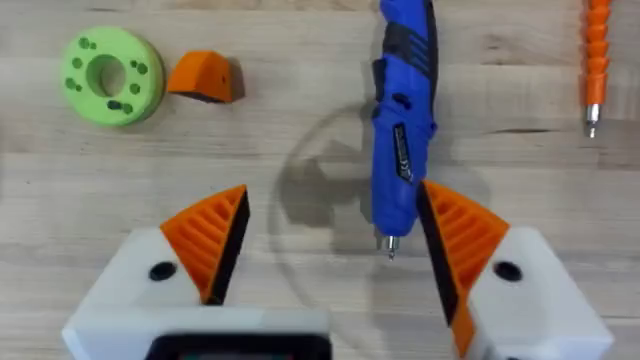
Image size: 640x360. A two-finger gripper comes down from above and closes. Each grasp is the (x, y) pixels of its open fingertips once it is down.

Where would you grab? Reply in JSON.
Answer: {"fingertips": [[154, 70], [240, 79]]}

